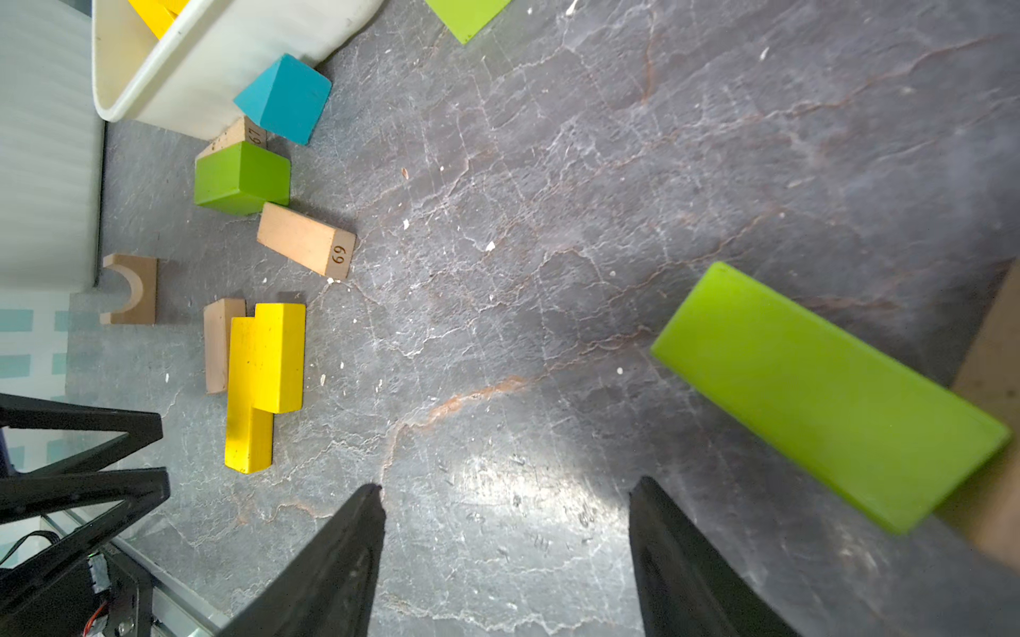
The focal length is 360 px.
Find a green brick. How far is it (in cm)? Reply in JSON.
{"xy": [242, 178], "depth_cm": 21.3}
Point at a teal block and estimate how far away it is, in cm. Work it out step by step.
Pixel: (285, 98)
Opposite edges: (265, 129), (305, 64)
Apparent size = √((305 − 265)² + (129 − 64)²) = 76 px
True size ≈ 4.1 cm
Depth = focal length × true size ÷ apparent size = 360 × 4.1 ÷ 76 = 19.4 cm
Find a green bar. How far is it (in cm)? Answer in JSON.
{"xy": [890, 439], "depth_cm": 7.3}
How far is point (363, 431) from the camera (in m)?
0.19
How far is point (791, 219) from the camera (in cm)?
10.7
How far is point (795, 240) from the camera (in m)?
0.11
